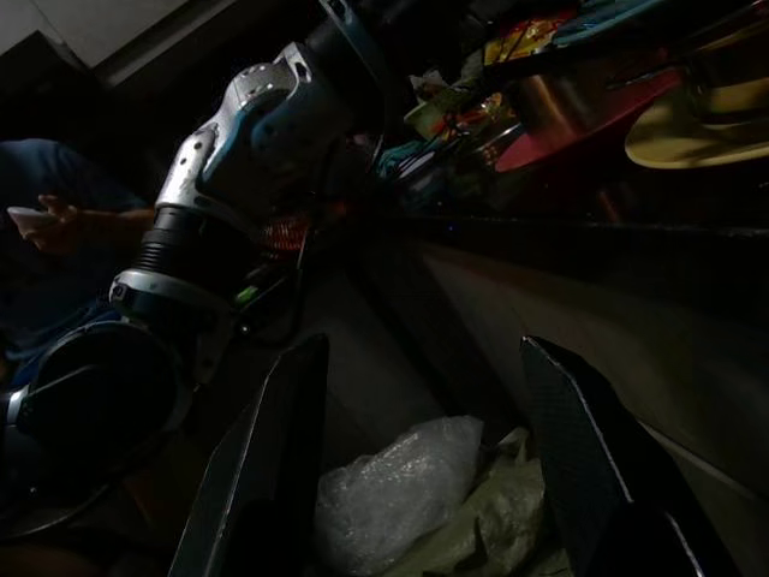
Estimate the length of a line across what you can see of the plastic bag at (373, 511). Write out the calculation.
Physical size ≈ 32.3 cm
Endpoints: (318, 541), (476, 458)
Apparent size = √((476 − 318)² + (541 − 458)²) = 178 px
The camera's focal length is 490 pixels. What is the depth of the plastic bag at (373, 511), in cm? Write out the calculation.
Depth = focal length × physical size / apparent size = 490 × 32.3 / 178 = 88.9 cm
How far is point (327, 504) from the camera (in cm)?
89.2
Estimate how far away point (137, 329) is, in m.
0.239
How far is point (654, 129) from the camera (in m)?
0.230
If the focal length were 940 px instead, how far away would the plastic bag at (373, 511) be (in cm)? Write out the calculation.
Depth = focal length × physical size / apparent size = 940 × 32.3 / 178 = 170.6 cm
